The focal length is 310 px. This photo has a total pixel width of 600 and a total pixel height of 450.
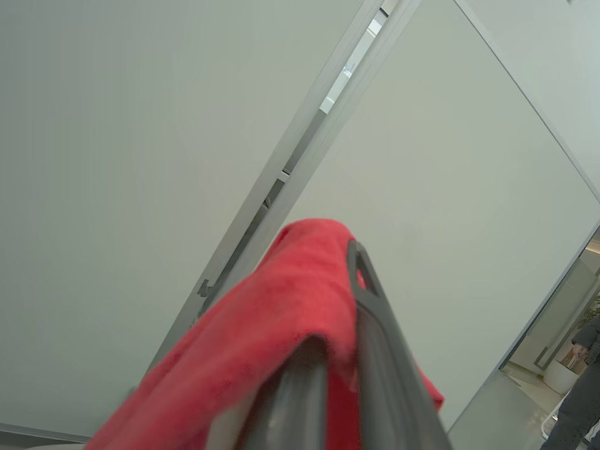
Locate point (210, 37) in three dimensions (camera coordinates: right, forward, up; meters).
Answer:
(-0.140, 0.492, 0.295)

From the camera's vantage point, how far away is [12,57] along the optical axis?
439mm

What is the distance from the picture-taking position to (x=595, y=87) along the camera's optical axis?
0.714 metres

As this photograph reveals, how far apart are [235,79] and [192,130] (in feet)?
0.363

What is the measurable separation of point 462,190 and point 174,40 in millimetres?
655

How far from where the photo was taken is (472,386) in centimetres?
95.0

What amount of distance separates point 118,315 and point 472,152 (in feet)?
2.673

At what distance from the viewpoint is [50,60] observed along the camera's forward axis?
0.452 metres

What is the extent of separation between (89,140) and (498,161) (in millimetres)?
836

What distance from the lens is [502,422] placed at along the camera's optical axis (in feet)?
7.324

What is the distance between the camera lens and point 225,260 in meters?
0.624

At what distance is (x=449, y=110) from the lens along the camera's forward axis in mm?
628

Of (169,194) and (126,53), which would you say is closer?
(126,53)

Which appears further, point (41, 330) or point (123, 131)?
point (41, 330)

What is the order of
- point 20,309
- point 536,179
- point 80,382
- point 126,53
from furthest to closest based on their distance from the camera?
point 536,179
point 80,382
point 20,309
point 126,53

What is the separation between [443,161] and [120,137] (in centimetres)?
62.5

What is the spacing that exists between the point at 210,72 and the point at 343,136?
254 mm

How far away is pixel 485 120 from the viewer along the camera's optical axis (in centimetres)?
65.8

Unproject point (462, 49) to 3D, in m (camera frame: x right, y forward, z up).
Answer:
(0.335, 0.593, 0.364)

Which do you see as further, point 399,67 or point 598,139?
point 598,139

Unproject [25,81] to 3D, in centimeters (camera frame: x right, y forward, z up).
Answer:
(-38.7, 45.3, 20.3)

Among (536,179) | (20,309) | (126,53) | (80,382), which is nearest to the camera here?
(126,53)

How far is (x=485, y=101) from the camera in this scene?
0.643 metres
